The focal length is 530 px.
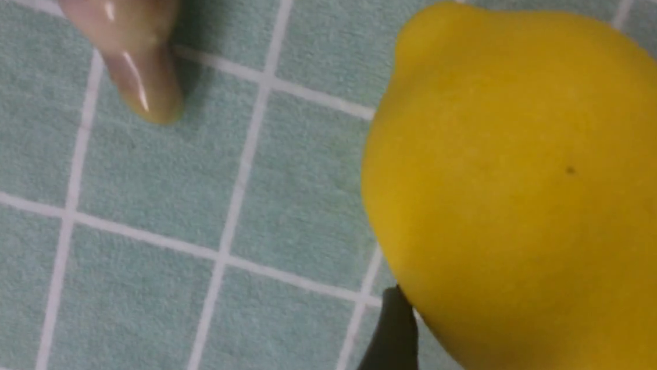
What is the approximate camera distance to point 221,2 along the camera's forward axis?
5.11 inches

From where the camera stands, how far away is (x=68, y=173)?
0.446 feet

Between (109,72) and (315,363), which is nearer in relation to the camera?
(109,72)

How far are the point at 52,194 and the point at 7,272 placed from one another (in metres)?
0.025

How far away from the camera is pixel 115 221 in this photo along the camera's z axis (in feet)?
0.456

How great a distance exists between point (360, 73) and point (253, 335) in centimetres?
7.7

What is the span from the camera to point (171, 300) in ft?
0.471

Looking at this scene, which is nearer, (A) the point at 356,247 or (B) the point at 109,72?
(B) the point at 109,72

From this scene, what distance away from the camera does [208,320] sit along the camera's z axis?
0.145m

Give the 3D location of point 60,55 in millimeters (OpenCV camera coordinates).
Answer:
(-65, -31, 131)

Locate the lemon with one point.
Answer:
(542, 173)

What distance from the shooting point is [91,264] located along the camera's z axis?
0.141 meters

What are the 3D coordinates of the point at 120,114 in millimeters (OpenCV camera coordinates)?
(-52, -18, 134)

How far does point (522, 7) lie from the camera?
13.4 centimetres

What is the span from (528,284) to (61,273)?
0.384 ft

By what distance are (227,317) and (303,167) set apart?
1.84 inches

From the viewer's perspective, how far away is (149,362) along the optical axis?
14.7cm

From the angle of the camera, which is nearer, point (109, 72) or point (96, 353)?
point (109, 72)
